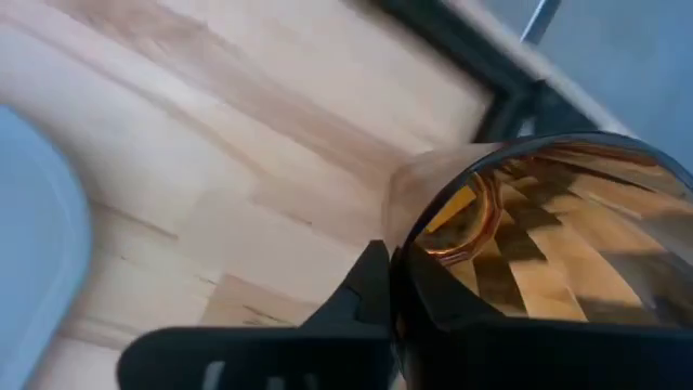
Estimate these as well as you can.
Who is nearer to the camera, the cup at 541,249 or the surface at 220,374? surface at 220,374
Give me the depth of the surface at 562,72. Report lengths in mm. 282
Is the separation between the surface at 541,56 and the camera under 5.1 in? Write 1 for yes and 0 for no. 0
